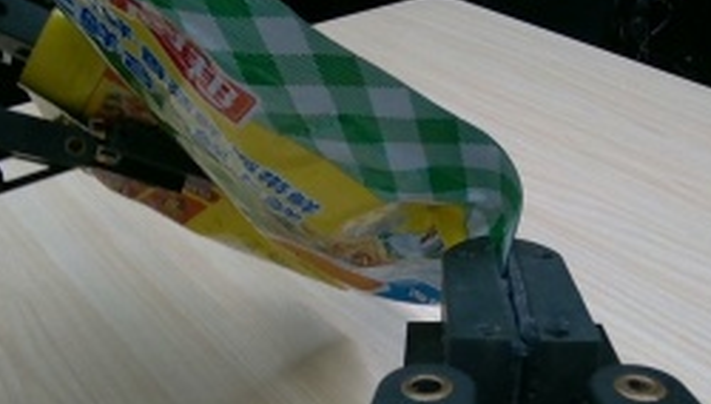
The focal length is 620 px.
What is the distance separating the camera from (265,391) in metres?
0.266

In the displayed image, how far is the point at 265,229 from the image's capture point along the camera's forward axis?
155 millimetres

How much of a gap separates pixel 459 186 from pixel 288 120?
36mm

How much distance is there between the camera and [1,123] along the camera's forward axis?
16.3 cm

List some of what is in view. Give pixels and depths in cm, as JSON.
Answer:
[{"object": "green-checked packet", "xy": [268, 120], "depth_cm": 12.5}]

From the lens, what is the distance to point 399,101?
97mm

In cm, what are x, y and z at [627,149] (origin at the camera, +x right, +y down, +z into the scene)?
(19.6, -3.9, 42.7)

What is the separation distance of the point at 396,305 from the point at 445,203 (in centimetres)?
19.7

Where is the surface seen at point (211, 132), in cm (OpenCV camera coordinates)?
(-2.8, -1.4, 13.1)

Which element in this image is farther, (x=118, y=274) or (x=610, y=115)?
(x=610, y=115)

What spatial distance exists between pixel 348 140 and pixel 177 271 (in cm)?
23.7

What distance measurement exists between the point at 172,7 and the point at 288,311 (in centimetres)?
20.9

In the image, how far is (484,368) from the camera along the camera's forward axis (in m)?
0.077

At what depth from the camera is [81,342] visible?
294mm

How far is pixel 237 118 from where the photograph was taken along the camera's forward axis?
126mm

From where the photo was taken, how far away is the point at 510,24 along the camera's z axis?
0.637m

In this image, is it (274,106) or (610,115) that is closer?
(274,106)
